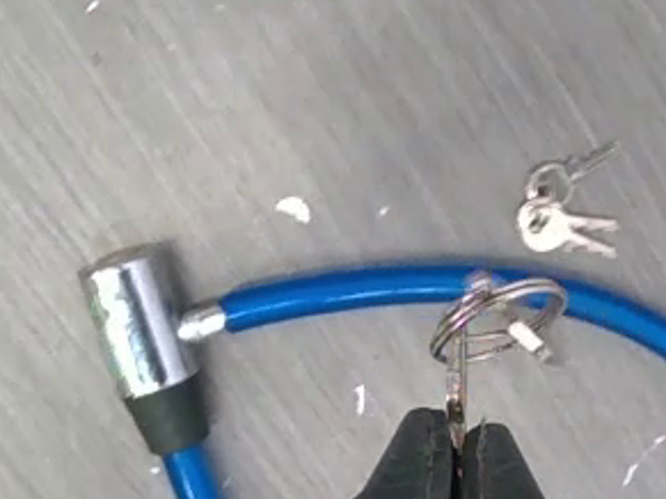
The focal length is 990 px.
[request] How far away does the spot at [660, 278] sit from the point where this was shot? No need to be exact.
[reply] 12 inches.
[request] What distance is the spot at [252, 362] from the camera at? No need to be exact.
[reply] 13 inches.
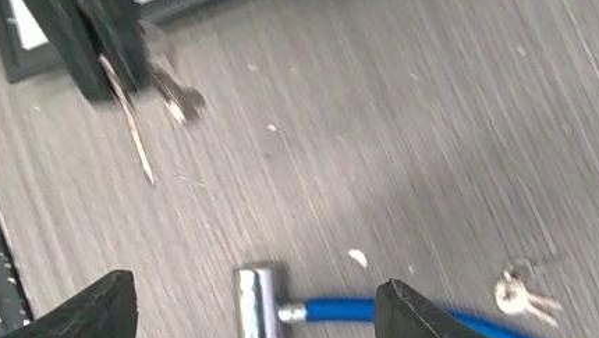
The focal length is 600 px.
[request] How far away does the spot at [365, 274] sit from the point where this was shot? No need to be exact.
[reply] 12 inches.
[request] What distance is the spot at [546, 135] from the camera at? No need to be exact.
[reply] 12 inches.
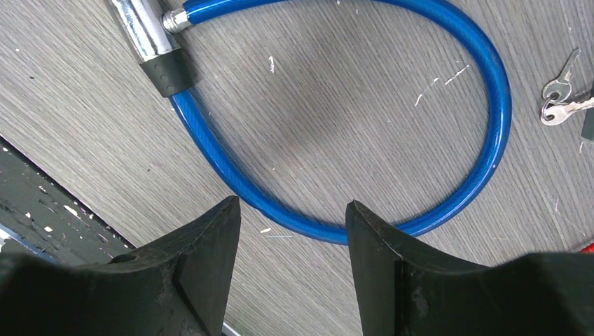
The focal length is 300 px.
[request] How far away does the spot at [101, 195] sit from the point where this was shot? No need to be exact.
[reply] 9 inches.
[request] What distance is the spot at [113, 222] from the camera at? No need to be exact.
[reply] 9 inches.
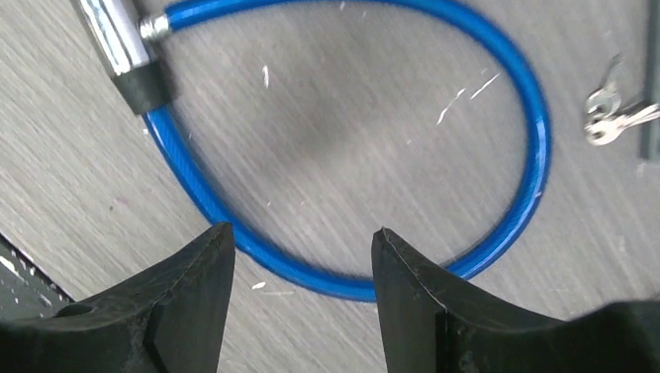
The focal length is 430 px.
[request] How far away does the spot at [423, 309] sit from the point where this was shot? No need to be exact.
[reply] 3 inches.
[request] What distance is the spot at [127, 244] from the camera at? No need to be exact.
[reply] 10 inches.
